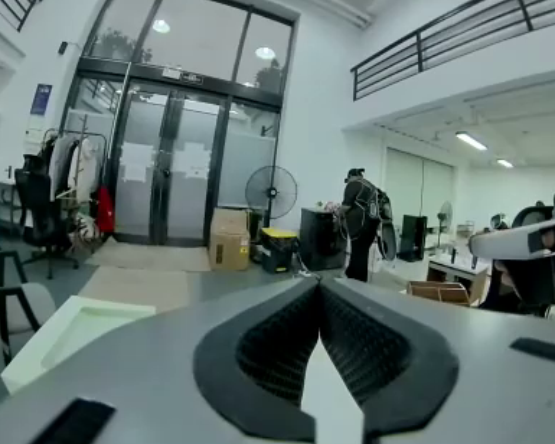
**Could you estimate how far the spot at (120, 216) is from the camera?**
306.5 centimeters

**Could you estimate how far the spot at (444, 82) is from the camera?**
171.5 centimeters

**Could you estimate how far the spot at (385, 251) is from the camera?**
237.2 centimeters

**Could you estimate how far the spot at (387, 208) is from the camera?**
240.5 centimeters

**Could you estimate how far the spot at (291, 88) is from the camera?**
323.2 centimeters

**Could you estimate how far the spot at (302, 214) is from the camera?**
343.6 centimeters

